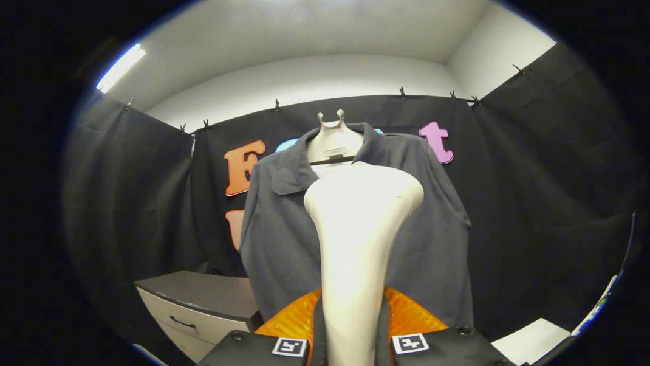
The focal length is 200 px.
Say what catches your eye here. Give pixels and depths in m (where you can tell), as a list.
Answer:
- hanger (333, 142)
- cream garment steamer (356, 240): 0.110 m
- drawer handle (181, 323)
- dark grey collared shirt (435, 240): 0.296 m

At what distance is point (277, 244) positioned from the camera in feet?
1.158

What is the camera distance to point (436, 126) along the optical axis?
0.985 meters

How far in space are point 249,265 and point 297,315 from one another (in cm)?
28.8

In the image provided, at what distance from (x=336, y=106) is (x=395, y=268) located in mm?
1114

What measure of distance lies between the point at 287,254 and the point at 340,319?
11.13 inches

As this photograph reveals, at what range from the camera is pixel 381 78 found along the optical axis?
129.2 centimetres

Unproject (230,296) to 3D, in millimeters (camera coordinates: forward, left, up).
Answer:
(430, 284, -352)

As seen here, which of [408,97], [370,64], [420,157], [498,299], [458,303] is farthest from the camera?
[370,64]

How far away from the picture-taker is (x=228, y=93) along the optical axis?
4.728ft

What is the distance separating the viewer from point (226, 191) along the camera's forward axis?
1128 millimetres

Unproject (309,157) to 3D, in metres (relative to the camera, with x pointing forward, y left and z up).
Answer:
(0.424, 0.034, 0.064)

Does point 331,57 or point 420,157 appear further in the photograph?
point 331,57

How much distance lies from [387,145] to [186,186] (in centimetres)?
132.4

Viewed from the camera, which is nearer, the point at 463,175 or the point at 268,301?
the point at 268,301

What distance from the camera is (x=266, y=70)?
147.9cm

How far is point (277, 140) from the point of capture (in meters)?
1.151

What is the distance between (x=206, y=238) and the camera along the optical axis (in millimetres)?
1125
